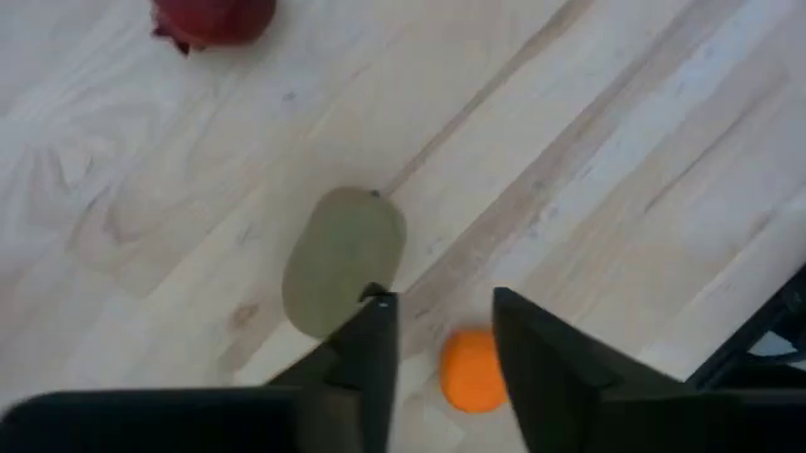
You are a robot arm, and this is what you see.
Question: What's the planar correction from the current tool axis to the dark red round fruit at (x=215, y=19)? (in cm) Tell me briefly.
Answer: Move the gripper 7.9 cm left and 7.7 cm up.

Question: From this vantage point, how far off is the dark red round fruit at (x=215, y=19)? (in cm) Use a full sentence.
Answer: The dark red round fruit at (x=215, y=19) sits about 14.6 cm away.

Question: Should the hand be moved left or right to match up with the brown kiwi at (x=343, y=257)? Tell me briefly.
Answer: The brown kiwi at (x=343, y=257)? left.

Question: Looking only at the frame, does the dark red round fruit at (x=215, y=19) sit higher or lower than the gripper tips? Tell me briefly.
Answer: The dark red round fruit at (x=215, y=19) is higher in the frame.

